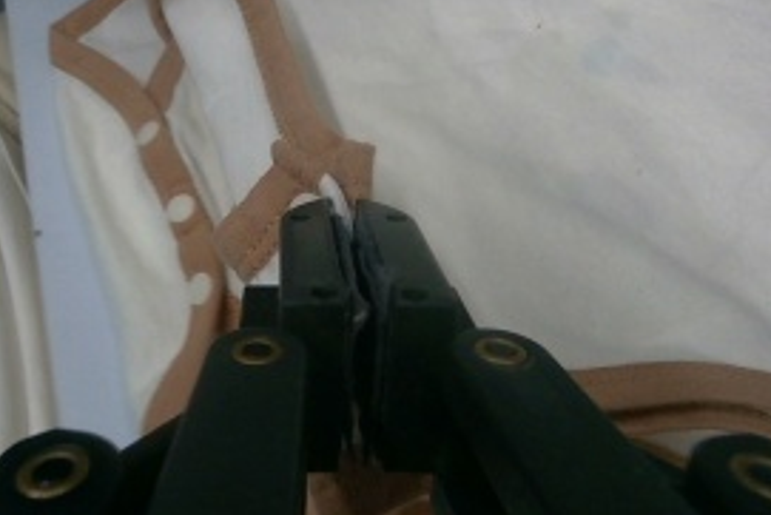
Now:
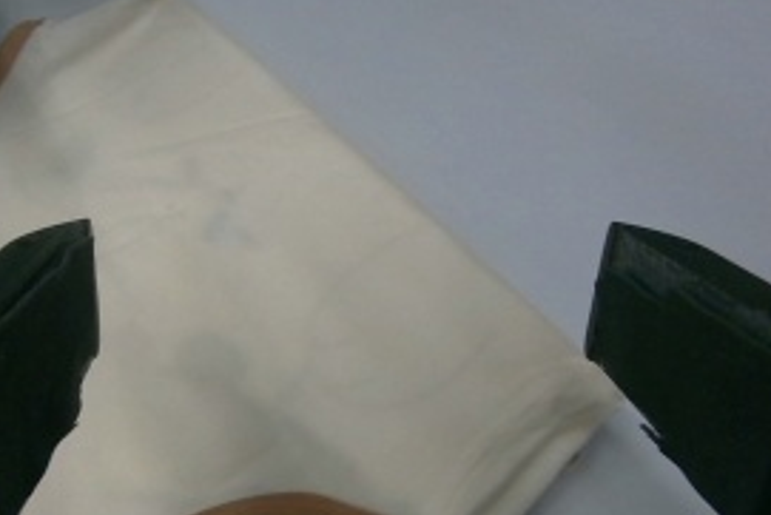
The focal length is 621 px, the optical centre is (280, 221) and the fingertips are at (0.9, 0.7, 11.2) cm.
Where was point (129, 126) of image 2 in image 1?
out of view
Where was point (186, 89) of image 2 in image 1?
out of view
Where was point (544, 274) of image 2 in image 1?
out of view
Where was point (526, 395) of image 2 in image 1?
out of view
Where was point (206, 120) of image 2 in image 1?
out of view
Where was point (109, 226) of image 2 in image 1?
[466, 36]
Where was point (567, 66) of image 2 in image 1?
out of view
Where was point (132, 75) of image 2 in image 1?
out of view
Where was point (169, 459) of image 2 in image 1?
[577, 299]
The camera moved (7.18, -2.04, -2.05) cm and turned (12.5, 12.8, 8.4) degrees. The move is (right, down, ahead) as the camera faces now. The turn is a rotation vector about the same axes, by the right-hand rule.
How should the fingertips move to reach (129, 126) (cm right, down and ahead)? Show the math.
Same point in image 1: out of view, so can't triangulate
Depth by eye ≈ 26.8 cm
Right of the camera = (x - centre x) * depth / focal length = (129 - 280) * 26.8 / 621 = -6.5 cm
Down from the camera = (y - centre y) * depth / focal length = (126 - 221) * 26.8 / 621 = -4.1 cm
Offset = (right, down, depth) - fingertips = (-6.5, -4.1, 26.8) - (0.9, 0.7, 11.2) = (-7.4, -4.8, 15.6) cm
Is that point where the fingertips would close? no
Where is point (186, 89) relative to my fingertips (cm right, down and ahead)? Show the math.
Same point in image 1: out of view, so can't triangulate
Depth by eye ≈ 28.2 cm
Right of the camera = (x - centre x) * depth / focal length = (186 - 280) * 28.2 / 621 = -4.3 cm
Down from the camera = (y - centre y) * depth / focal length = (89 - 221) * 28.2 / 621 = -6.0 cm
Offset = (right, down, depth) - fingertips = (-4.3, -6.0, 28.2) - (0.9, 0.7, 11.2) = (-5.2, -6.7, 17.0) cm
Is that point where the fingertips would close? no
